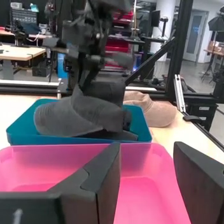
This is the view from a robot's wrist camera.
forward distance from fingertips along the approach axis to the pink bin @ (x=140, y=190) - 18.8 centimeters
